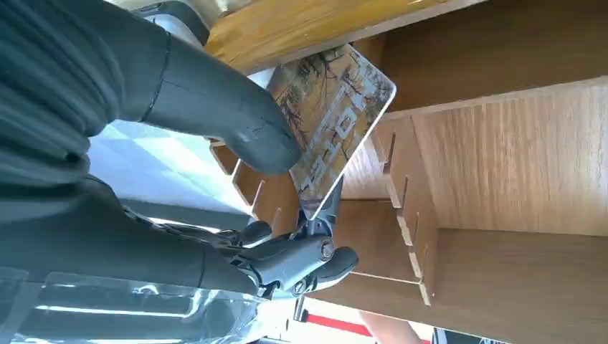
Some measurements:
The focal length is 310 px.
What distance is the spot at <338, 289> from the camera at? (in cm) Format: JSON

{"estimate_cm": 24.0}

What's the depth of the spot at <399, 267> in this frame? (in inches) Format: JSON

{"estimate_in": 7.9}

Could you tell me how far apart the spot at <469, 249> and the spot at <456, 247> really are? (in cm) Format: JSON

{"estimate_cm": 0.8}

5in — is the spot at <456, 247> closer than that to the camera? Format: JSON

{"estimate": false}

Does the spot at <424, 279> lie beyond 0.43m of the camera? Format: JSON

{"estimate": false}

